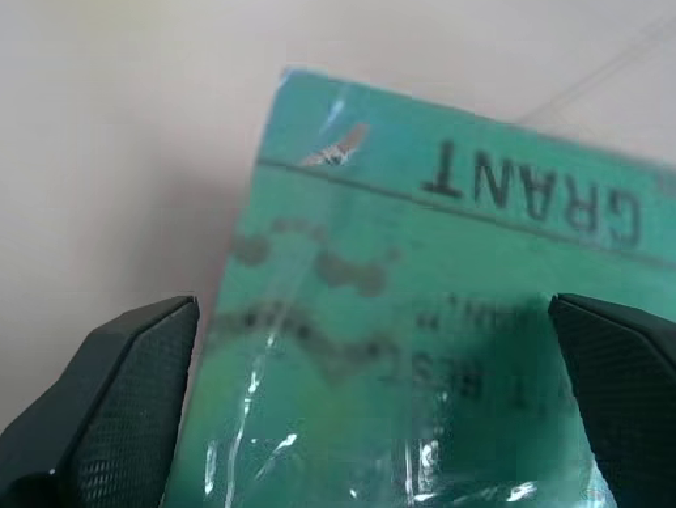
For this image, determine the depth of pixel (658,215). No need to be exact. Say it as you would aloud. Twelve centimetres.
What's the distance to the book at (460,348) from the camera position? No need to be exact. Say it as you would aloud. Ten centimetres.
Distance of the book at (460,348) relative to pixel (387,161)? No need to be exact. Say it as you would aloud. Four centimetres.
If I'm looking through this camera, how far away is pixel (281,382)? No need to be exact. Say it as you would aloud. Nine centimetres.
What is the true 3D distance from pixel (281,382) to pixel (658,215)? No need to be exact. Say it as you would aloud. Nine centimetres.
Check whether the distance from the camera to pixel (373,168) exceeds 20 centimetres. (yes/no) No.
